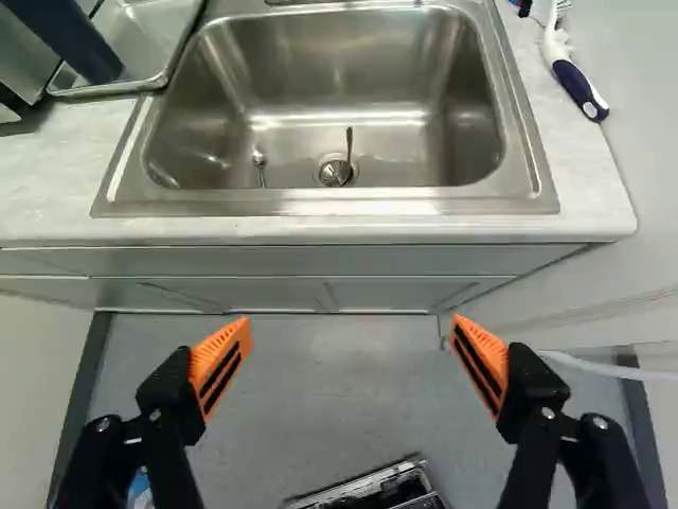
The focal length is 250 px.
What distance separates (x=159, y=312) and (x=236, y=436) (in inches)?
24.58

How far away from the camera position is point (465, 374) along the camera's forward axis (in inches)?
39.48

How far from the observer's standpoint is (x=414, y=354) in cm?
103.6

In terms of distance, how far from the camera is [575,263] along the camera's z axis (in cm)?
37.1

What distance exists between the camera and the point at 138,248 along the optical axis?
14.73 inches

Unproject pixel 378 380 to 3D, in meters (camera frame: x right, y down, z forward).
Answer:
(0.123, 0.465, 1.011)

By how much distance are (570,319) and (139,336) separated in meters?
1.451

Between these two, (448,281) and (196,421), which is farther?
(448,281)

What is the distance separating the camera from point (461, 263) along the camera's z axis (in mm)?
426

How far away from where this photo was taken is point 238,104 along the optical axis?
59.8cm

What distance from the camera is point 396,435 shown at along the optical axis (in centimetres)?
94.9

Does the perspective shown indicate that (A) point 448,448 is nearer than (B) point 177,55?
No

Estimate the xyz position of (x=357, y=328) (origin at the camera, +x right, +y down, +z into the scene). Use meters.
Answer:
(0.041, 0.274, 1.079)

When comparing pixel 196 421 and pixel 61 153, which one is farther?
pixel 61 153

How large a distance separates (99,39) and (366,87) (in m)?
0.490

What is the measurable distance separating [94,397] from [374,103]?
1.504 metres

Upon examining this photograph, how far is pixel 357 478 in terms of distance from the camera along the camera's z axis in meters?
0.920

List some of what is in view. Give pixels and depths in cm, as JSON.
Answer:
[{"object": "blue-handled brush", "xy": [578, 85], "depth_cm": 34.1}, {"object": "cup", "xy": [72, 40], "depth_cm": 36.1}, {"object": "shiny metal tray", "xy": [146, 45], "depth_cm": 46.5}, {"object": "steel sink", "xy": [350, 95], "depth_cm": 60.2}]
